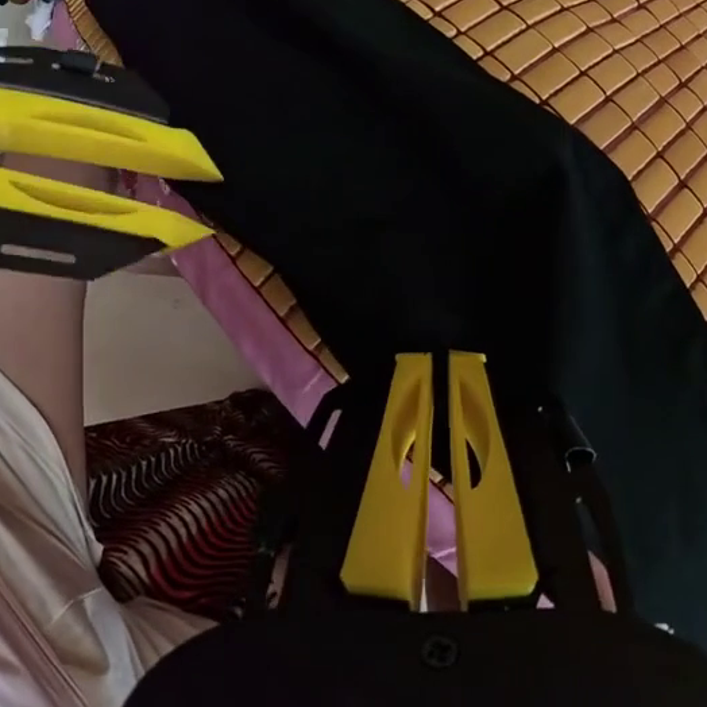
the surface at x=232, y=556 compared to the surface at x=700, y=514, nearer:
the surface at x=700, y=514
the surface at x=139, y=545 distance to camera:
9.1 inches
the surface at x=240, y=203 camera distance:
7.2 inches
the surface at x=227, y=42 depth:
7.0 inches
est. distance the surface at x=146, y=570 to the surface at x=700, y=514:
13.6 inches
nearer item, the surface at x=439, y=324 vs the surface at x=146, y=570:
the surface at x=439, y=324
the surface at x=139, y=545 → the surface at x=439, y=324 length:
9.9 inches
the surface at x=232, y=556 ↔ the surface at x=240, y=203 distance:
9.7 inches
